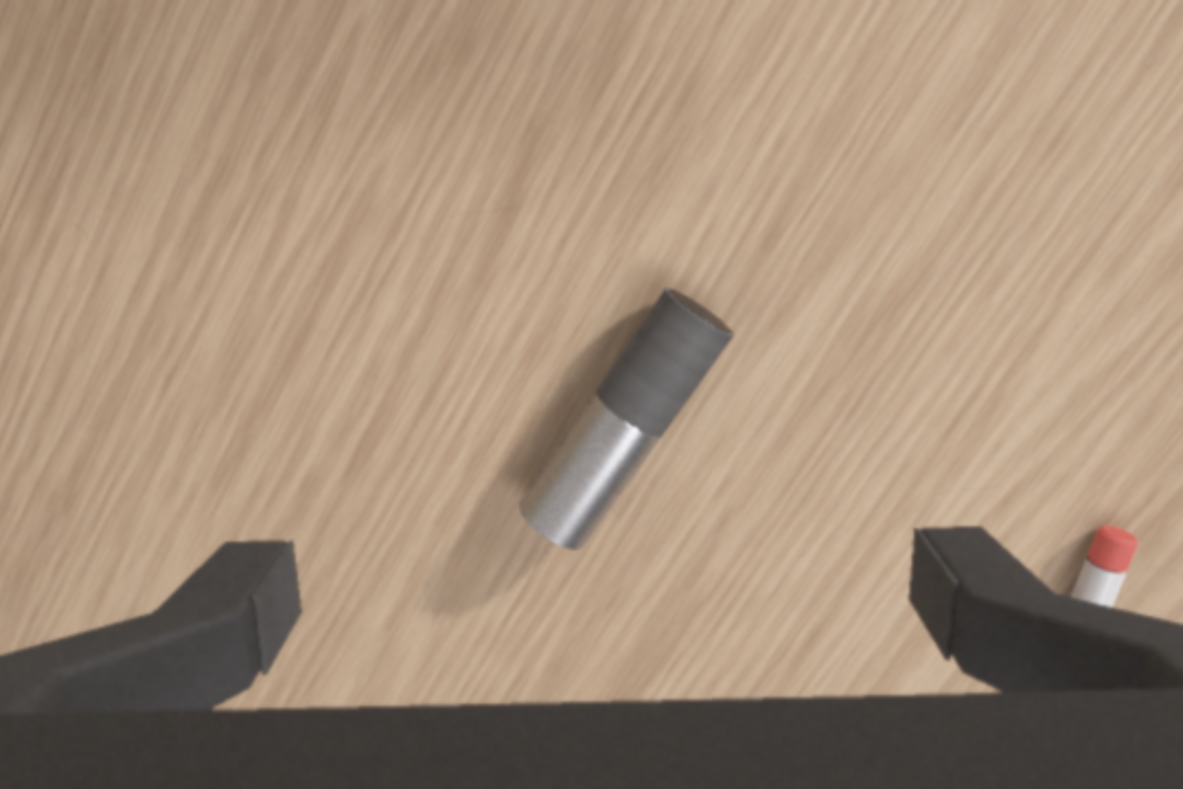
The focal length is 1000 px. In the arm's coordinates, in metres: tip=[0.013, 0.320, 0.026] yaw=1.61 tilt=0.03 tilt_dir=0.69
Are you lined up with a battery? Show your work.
Battery: pixel (625, 419)
Going straight down, the gripper lands at: (592, 345)
Gap right in the image ≈ 0.008 m
Gap up in the image ≈ -0.013 m
Image right, in the arm's axes = (cos(yaw), sin(yaw)) = (cos(1.61), sin(1.61)) = (-0.039, 0.999)
Image up, in the arm's axes = (-sin(yaw), cos(yaw)) = (-0.999, -0.039)
Move = gap right * image right + gap up * image up = 0.008 * (-0.039, 0.999) + (-0.013) * (-0.999, -0.039) = (0.013, 0.008) m
Target = tip + move = (0.013, 0.320) + (0.013, 0.008) = (0.026, 0.328) m
Distance to move = sqrt(0.013^2 + 0.008^2) = 0.015 m
Lined up (within 0.02 m)? 0.015 < 0.02, so yes
